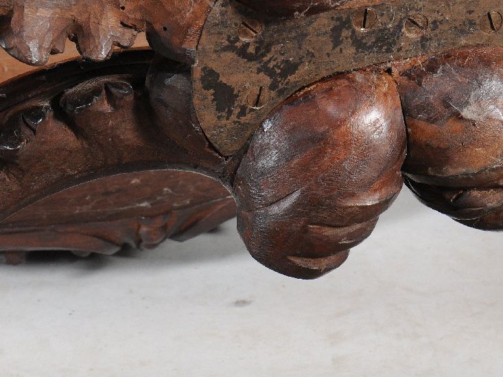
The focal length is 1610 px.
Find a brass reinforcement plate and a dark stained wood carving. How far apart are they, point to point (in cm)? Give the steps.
Brass reinforcement plate: at (373, 39), depth ≈ 63.2 cm
Dark stained wood carving: at (321, 174), depth ≈ 61.9 cm
Difference across the image ≈ 5.5 cm
Depth difference = 63.2 - 61.9 = 1.3 cm
Distance = √(difference across the image² + depth difference²) = √(5.5² + 1.3²) = 5.7 cm
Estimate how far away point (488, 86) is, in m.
0.643
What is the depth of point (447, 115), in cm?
63.7
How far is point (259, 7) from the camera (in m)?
0.606
